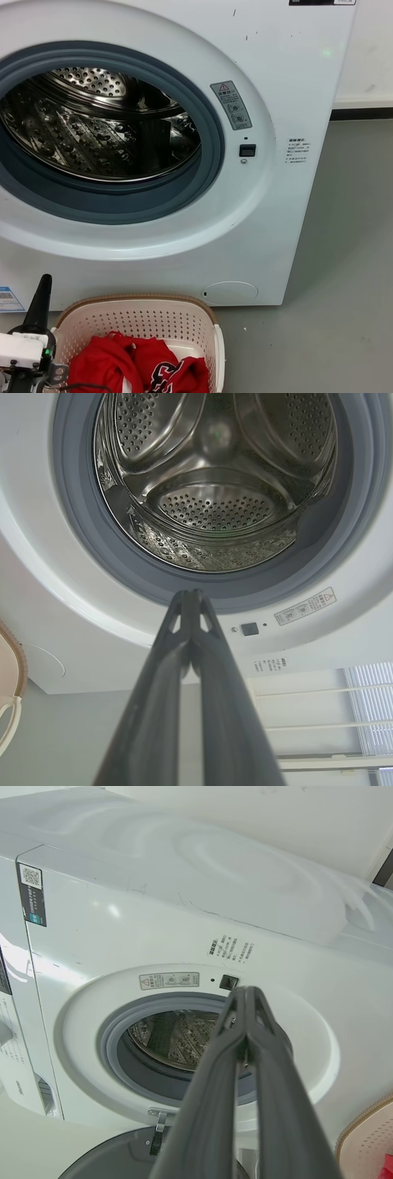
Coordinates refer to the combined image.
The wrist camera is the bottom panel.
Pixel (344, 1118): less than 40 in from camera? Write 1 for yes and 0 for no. 1
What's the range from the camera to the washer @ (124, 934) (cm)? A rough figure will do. 31 cm
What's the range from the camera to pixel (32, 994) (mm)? 397 mm
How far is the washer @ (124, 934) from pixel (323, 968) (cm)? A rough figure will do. 23 cm
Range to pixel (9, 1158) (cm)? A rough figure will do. 107 cm
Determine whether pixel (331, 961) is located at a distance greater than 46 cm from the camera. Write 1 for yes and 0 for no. 0
